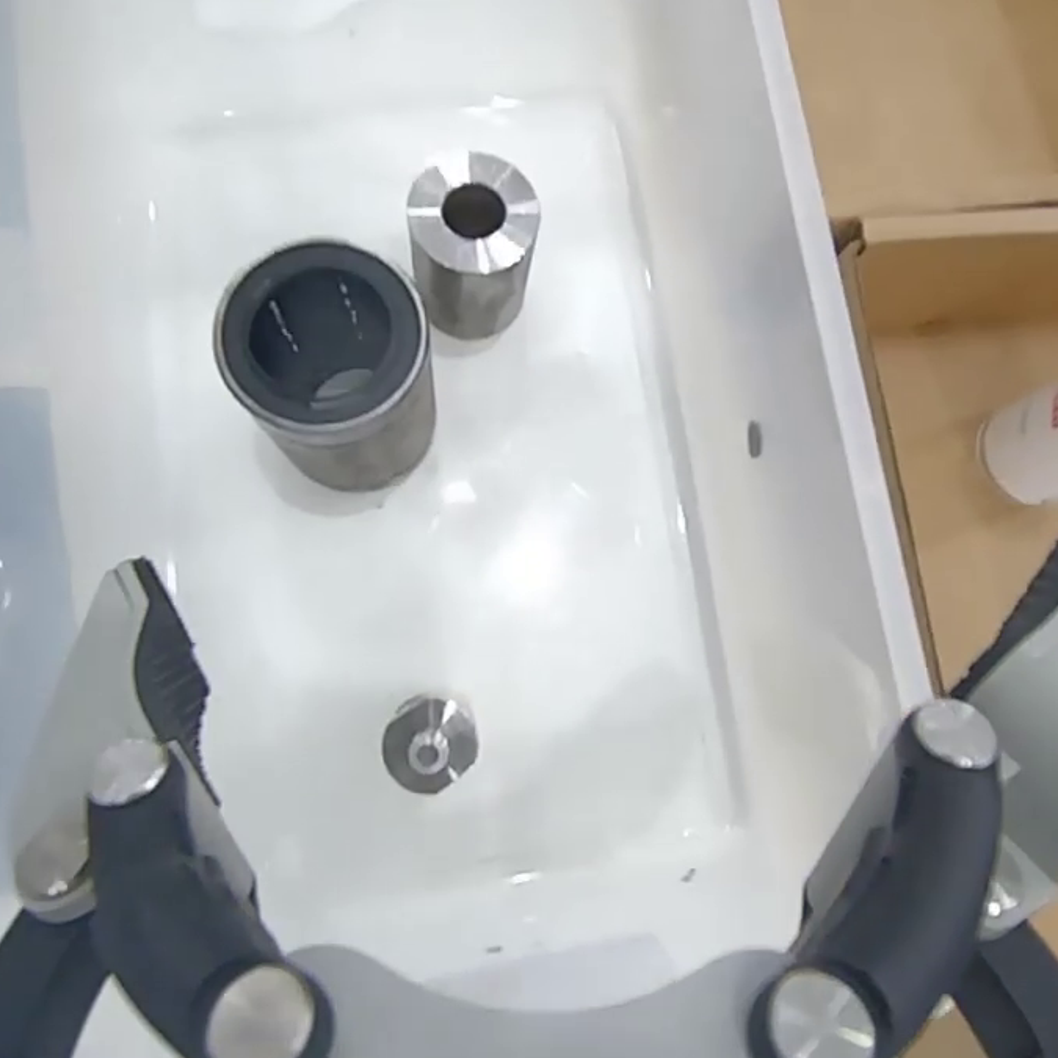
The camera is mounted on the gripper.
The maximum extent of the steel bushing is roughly 5.5 cm.
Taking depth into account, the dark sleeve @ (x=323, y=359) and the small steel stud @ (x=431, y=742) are 11.4 cm apart.
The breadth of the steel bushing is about 3.5 cm.
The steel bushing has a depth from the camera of 21.1 cm.
